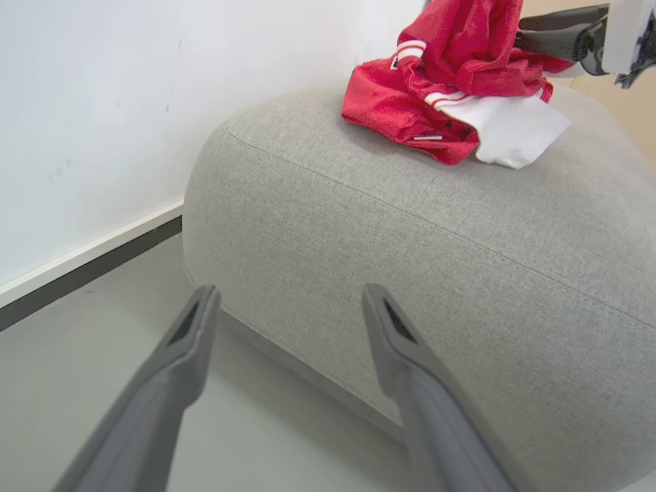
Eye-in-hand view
the seat at (471, 245) camera depth	31.6cm
depth at point (353, 457)	45.5cm
point (350, 487) camera range	42.6cm
depth reading for point (372, 266)	33.4cm
est. distance the seat at (471, 245) to point (528, 31)	21.7cm
